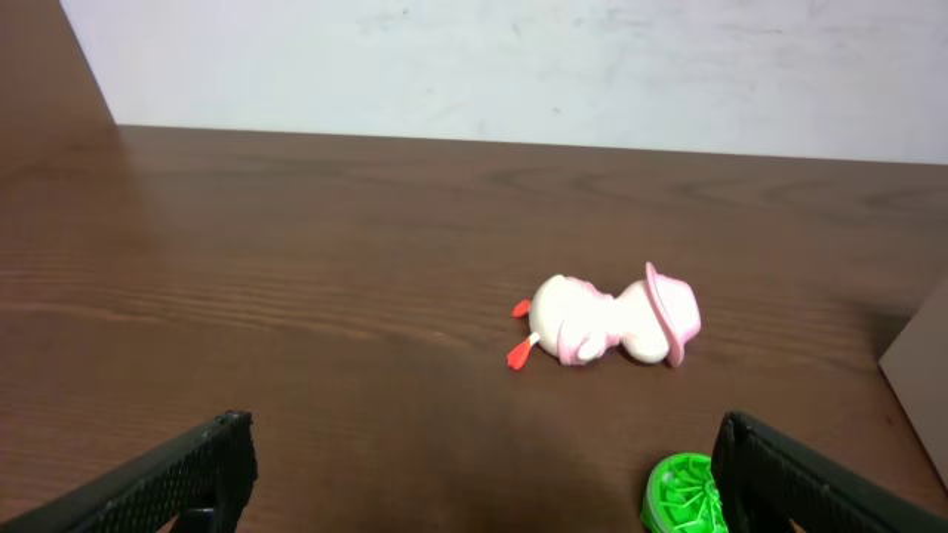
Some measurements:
1. Is the left half of the image free of the green round toy seen at column 683, row 501?
yes
2. Which of the green round toy seen at column 683, row 501 or the pink duck toy seen at column 584, row 320 survives longer if the picture is cropped upward from its bottom?
the pink duck toy
3. For someone facing the lens head-on, which arm, left or right, could reach the green round toy seen at column 683, row 501 without crossing their body?
left
4. Viewing this photo on a small screen that starts at the top and scrolls down, which of the pink duck toy seen at column 584, row 320 or the green round toy seen at column 683, row 501 comes into view last?
the green round toy
